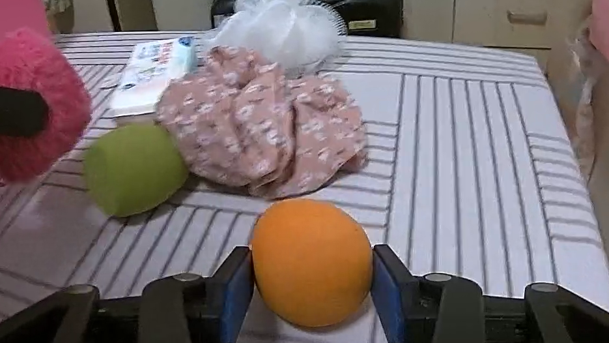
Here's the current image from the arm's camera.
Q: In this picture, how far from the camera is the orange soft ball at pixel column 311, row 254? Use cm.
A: 13.5 cm
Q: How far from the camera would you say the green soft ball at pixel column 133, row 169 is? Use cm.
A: 19.6 cm
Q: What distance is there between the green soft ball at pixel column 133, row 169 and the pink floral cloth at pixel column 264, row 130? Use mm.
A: 58 mm
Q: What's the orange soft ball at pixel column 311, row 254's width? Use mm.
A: 35 mm
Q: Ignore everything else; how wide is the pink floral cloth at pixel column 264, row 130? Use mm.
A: 54 mm
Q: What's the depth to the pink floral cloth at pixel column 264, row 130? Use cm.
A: 19.9 cm
